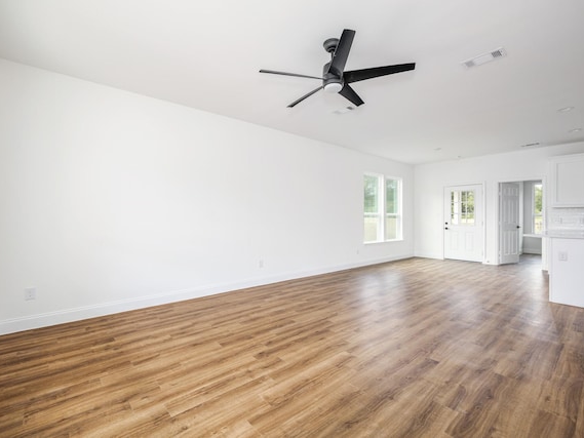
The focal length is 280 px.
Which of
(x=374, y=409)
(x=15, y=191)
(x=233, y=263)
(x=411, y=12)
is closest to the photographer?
(x=374, y=409)

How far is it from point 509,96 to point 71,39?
16.1ft

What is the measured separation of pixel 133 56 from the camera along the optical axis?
272 cm

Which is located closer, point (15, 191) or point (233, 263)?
point (15, 191)

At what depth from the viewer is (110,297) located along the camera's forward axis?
330 cm

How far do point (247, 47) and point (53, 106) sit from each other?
7.43ft

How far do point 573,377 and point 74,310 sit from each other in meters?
4.62

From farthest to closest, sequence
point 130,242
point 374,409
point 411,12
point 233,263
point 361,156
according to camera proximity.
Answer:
point 361,156 → point 233,263 → point 130,242 → point 411,12 → point 374,409

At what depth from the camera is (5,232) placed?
8.95 feet

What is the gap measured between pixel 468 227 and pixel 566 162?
2303 mm

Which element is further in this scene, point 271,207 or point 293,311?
point 271,207

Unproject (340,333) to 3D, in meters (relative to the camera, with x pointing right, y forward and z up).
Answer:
(0.49, 2.85, -1.17)

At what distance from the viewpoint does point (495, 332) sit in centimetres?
292

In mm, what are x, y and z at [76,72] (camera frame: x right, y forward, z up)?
(-2359, 2976, 1604)

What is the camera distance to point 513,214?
737 cm

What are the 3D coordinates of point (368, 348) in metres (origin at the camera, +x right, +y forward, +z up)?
(0.69, 2.54, -1.17)

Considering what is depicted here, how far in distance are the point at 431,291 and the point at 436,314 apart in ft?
3.73

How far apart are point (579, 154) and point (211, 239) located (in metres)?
7.17

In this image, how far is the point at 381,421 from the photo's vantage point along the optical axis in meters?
1.64

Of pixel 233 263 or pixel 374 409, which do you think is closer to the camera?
pixel 374 409

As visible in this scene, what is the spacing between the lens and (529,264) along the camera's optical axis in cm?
720

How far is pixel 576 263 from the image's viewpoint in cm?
385

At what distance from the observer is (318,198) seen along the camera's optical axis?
5750 millimetres
